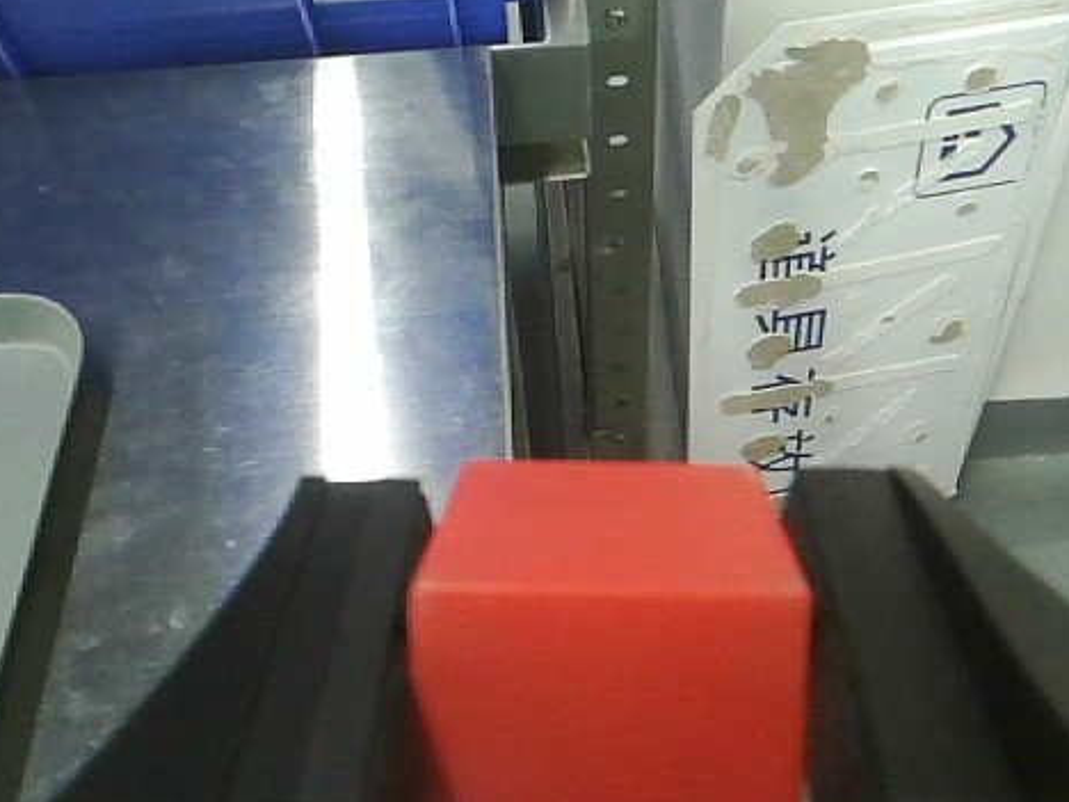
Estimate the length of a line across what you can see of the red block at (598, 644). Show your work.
Actual size ≈ 3.2 cm
Edge pixels: (410, 644), (812, 644)
Size in the image = 812 - 410 = 402 px
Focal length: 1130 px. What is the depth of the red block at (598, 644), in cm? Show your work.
Distance from the camera = focal length · actual size / size in the image = 1130 · 3.2 / 402 = 9.0 cm
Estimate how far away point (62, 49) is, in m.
0.500
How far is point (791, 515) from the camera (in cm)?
10.6
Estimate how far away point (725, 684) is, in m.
0.093
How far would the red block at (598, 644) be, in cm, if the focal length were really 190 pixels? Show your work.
Distance from the camera = focal length · actual size / size in the image = 190 · 3.2 / 402 = 1.5 cm
